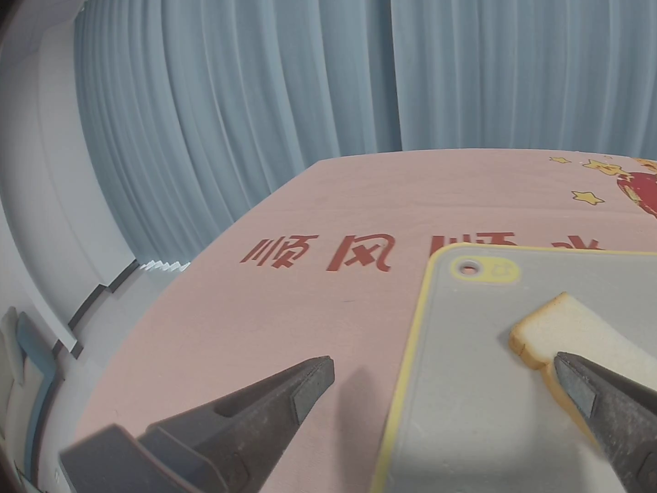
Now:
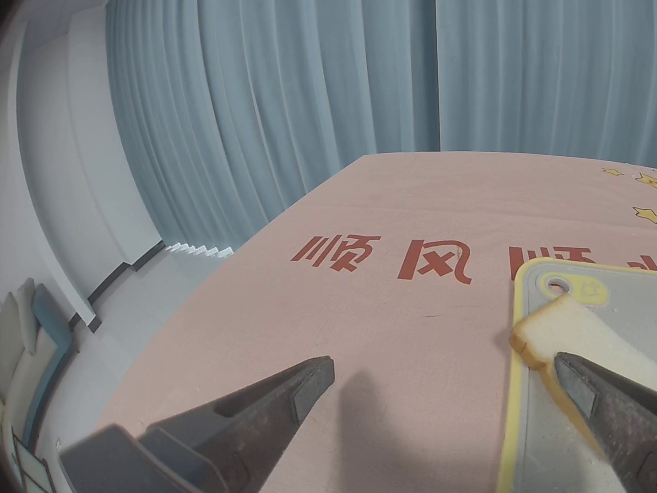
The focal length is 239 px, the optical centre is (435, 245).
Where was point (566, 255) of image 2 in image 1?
[488, 240]
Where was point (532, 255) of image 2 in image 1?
[452, 241]
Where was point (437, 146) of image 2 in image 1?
[399, 146]
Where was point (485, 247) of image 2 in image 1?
[410, 237]
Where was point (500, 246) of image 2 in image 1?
[425, 236]
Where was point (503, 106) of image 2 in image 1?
[461, 103]
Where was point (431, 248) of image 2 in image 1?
[360, 242]
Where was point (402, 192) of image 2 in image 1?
[346, 193]
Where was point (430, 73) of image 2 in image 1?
[388, 76]
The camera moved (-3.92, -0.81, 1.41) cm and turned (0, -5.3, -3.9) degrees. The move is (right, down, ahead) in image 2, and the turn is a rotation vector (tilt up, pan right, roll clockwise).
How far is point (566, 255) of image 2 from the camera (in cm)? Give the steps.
Same point in image 1: (488, 240)
Lens distortion: too large to triangulate
Estimated depth ~ 16.2 cm
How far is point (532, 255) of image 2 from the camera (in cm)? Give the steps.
Same point in image 1: (452, 241)
Lens distortion: small
With the camera's turn undone = (452, 241) rotated by (0, 5.3, 3.9) degrees = (475, 243)
Disparity in x = 475 - 532 = -57 px
Pixels from centre = 475 - 435 = 40 px
Depth = (focal length * move right - pixels from centre * move ahead) / disparity = (239 * (-3.92) - 40 * 1.41) / (-57) = (-936.88 - 56.4) / (-57) = -993.28 / (-57) = 17.4 cm
